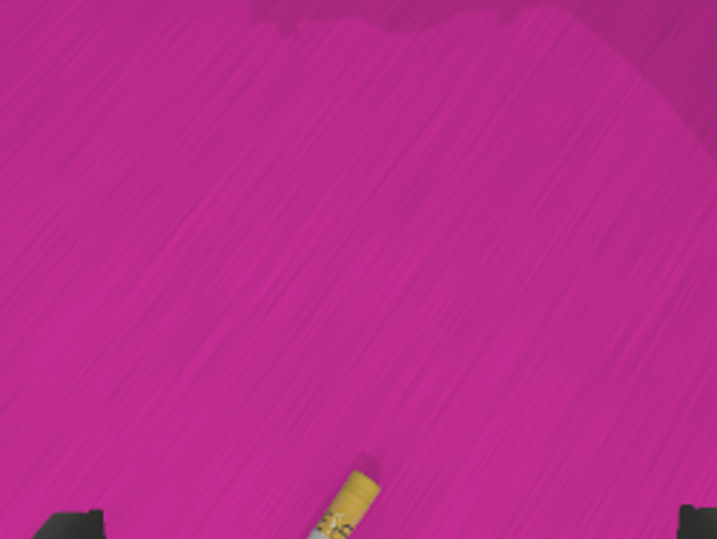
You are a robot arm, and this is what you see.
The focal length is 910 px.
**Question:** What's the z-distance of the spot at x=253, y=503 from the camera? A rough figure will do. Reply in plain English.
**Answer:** Seen from the camera, the spot at x=253, y=503 lies at a depth of 0.40 m.

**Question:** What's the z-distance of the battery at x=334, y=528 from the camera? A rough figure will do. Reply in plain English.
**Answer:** Seen from the camera, the battery at x=334, y=528 lies at a depth of 0.39 m.

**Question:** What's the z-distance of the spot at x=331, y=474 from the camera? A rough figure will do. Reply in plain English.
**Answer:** Seen from the camera, the spot at x=331, y=474 lies at a depth of 0.41 m.

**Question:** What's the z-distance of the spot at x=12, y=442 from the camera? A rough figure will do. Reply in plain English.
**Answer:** Seen from the camera, the spot at x=12, y=442 lies at a depth of 0.40 m.

